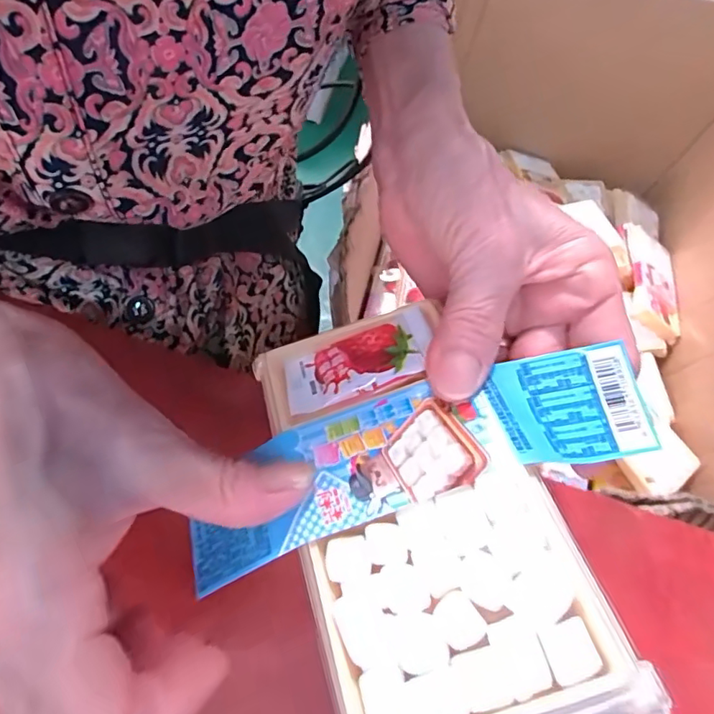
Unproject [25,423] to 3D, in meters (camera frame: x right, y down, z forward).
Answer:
(-0.092, 0.018, 0.142)

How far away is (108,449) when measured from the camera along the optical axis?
151 mm

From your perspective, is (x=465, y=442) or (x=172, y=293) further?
(x=172, y=293)

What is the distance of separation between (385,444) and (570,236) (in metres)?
0.099

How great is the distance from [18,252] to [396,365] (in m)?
0.214

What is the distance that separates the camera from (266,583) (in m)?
0.231

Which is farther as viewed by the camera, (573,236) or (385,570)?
(573,236)

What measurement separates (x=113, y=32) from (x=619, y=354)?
19.6 centimetres

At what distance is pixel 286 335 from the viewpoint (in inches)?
13.99

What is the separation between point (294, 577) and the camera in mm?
231

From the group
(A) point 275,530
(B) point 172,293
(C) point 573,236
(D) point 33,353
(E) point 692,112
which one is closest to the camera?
(D) point 33,353

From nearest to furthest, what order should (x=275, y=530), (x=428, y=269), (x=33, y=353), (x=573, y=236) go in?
(x=33, y=353)
(x=275, y=530)
(x=573, y=236)
(x=428, y=269)

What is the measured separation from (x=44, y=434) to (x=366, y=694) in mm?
111

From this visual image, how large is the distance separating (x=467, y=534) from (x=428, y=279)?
0.330ft

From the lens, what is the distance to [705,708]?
0.243 meters

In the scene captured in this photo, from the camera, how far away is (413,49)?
0.229 meters

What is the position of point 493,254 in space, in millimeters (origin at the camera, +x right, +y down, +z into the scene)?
(45, -35, 182)

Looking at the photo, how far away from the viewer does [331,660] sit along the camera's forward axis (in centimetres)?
15.4

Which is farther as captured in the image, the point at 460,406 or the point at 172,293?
the point at 172,293

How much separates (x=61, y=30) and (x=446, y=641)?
206 mm

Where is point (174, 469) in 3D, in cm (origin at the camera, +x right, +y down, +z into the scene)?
(-5.5, 3.3, 15.9)

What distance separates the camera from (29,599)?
12.4cm

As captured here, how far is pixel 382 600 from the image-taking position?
0.524 ft
